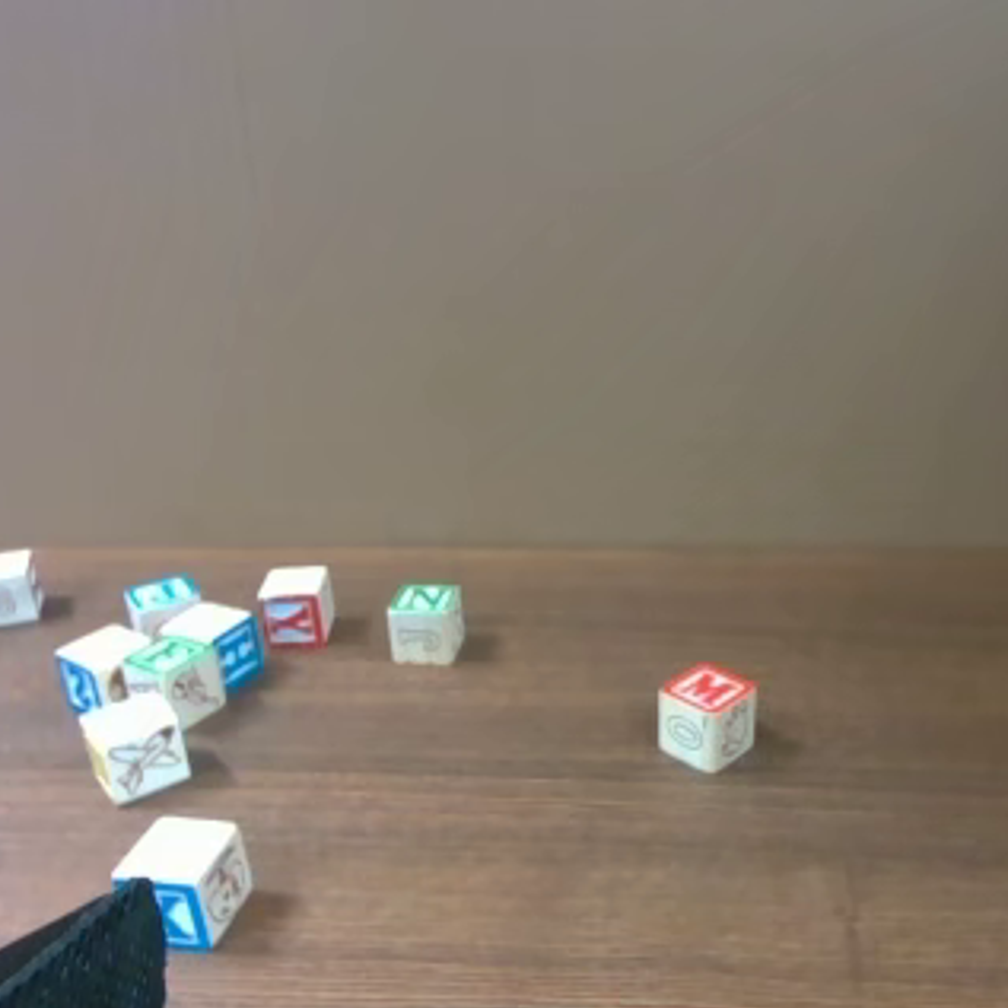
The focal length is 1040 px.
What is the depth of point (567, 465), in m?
0.619
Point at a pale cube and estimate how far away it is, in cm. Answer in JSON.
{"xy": [186, 856], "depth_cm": 33.8}
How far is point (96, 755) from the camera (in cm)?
40.1
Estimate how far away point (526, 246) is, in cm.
56.3
